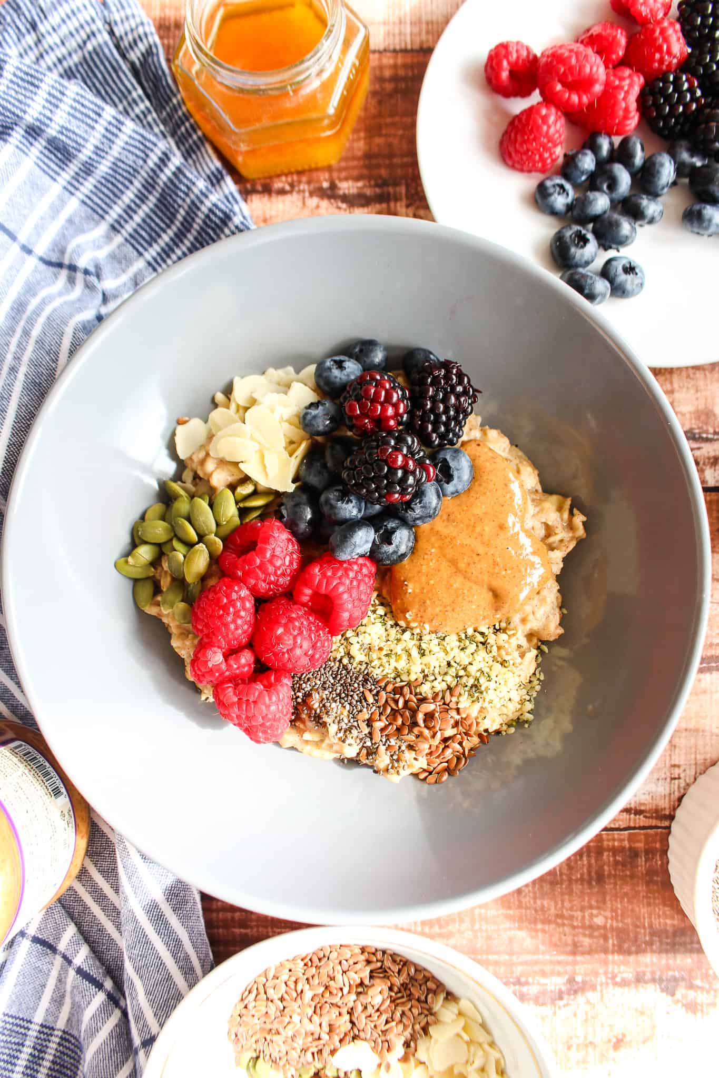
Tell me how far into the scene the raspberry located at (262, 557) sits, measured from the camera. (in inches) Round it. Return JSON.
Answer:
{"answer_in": 13}
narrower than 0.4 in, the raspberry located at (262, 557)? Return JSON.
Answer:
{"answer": false}
